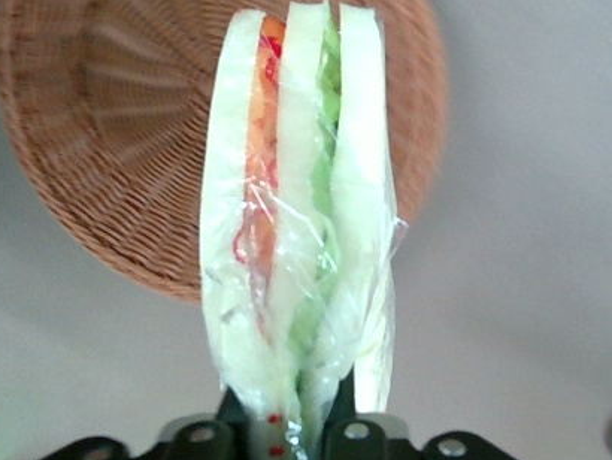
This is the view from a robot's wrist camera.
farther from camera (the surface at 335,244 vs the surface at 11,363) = surface at 11,363
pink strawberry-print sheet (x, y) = not in this picture
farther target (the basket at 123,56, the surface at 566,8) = basket at 123,56
